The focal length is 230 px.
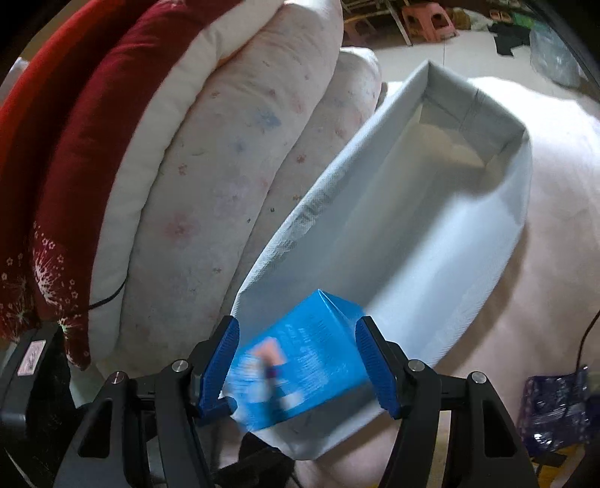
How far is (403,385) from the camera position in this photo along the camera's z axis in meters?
0.065

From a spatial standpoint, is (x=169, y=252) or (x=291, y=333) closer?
(x=291, y=333)

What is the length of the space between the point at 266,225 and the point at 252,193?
0.125 feet

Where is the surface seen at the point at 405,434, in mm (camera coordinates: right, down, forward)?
(29, 47, 43)

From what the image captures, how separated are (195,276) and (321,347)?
13.2 centimetres

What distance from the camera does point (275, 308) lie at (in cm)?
18.3

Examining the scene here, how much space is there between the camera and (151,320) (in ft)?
0.555

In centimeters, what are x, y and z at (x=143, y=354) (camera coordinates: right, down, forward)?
(-13.8, 8.9, 16.4)

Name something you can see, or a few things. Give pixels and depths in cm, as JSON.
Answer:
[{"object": "blue box", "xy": [300, 364], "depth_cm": 11.9}]

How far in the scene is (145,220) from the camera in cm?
16.5

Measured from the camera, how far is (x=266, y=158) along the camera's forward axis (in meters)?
0.238

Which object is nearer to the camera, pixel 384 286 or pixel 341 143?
pixel 384 286

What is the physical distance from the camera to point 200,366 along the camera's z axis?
0.238 ft

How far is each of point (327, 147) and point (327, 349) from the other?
26.3cm

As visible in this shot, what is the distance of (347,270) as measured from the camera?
215 mm

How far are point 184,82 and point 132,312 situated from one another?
212 mm

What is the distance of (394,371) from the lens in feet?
0.228

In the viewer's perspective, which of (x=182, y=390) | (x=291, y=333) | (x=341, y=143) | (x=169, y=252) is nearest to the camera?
(x=182, y=390)
